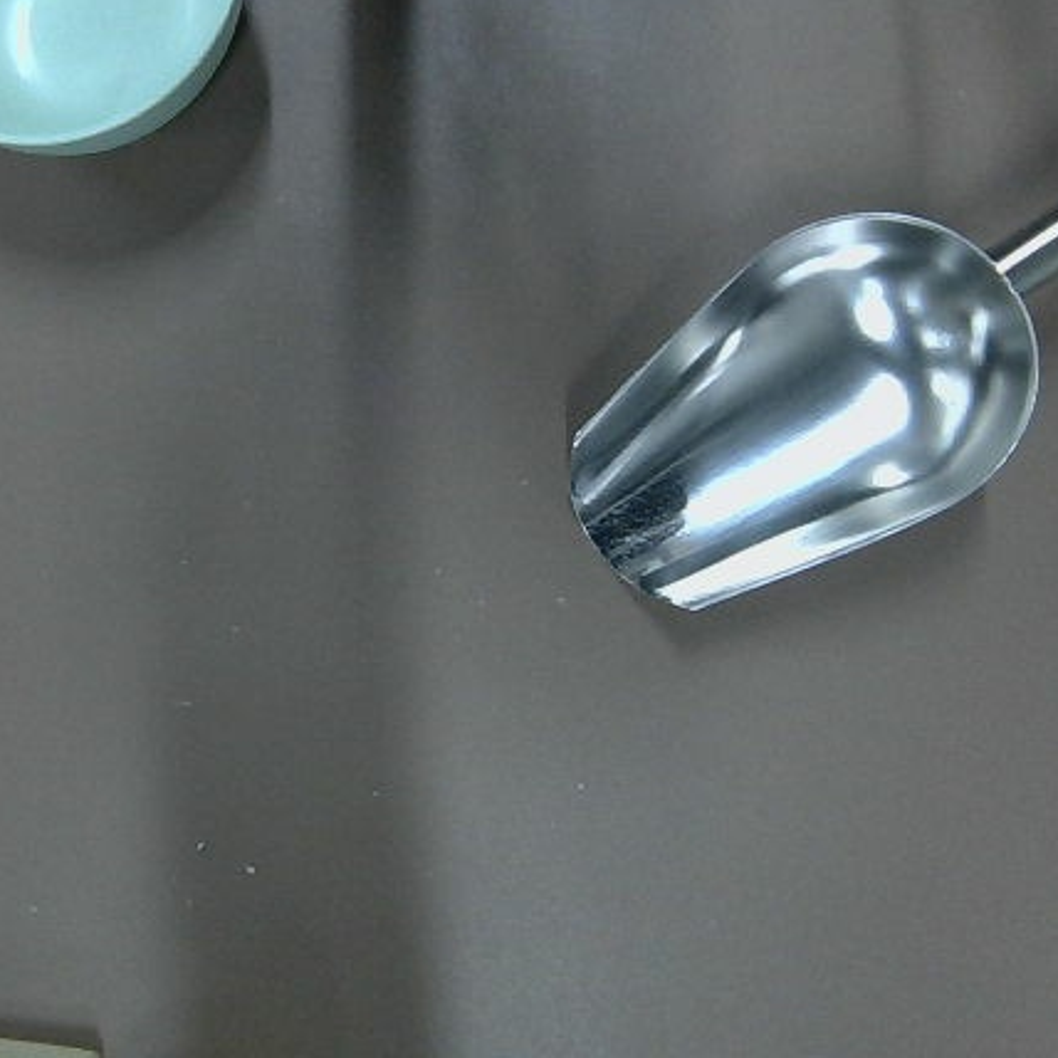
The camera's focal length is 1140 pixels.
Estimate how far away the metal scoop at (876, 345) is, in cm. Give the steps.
Actual span ≈ 9.9 cm
Opposite edges: (824, 221), (946, 510)
Span in the image = sqrt((946 - 824)^2 + (510 - 221)^2) = 314 px
Depth = focal length * actual span / span in the image = 1140 * 9.9 / 314 = 35.9 cm
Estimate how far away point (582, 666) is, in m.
0.40
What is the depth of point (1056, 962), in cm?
37.2
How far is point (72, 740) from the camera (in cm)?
41.0
